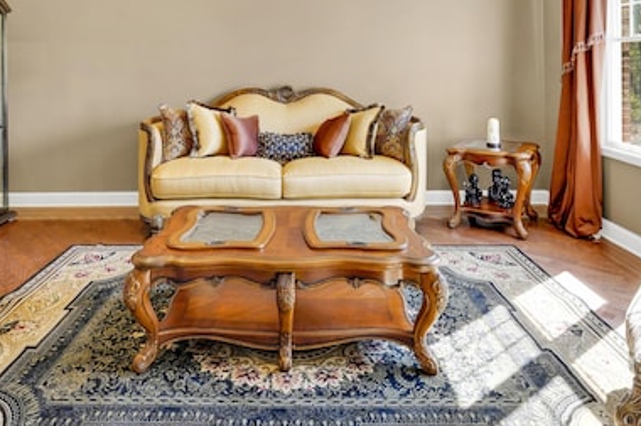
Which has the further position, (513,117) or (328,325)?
(513,117)

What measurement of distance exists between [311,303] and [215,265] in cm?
57

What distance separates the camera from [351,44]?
4.82 meters

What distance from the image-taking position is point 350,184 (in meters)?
4.01

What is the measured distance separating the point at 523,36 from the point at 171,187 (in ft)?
10.8

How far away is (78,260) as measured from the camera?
144 inches

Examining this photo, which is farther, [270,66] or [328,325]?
[270,66]

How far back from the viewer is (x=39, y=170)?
4.90 m

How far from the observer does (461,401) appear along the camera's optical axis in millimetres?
2115

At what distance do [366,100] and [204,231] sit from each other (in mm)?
2788

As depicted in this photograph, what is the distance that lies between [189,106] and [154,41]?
0.88 m

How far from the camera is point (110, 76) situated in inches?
189

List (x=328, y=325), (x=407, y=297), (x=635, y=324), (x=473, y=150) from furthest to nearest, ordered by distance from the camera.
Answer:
(x=473, y=150) → (x=407, y=297) → (x=328, y=325) → (x=635, y=324)

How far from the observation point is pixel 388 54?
484 cm

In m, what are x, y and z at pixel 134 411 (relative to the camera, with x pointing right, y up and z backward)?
(-0.66, -0.70, -2.04)

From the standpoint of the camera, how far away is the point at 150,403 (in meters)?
2.09

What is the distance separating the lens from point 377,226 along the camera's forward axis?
8.57 feet

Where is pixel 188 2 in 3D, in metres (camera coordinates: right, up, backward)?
(-1.17, 1.86, -4.71)

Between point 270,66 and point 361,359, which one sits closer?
point 361,359

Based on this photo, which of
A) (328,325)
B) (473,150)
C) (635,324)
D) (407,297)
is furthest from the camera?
(473,150)

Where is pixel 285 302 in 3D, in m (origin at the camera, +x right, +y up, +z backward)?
(-0.13, -0.34, -2.17)

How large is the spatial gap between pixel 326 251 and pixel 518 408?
885mm

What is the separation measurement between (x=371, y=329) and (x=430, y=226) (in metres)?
2.36
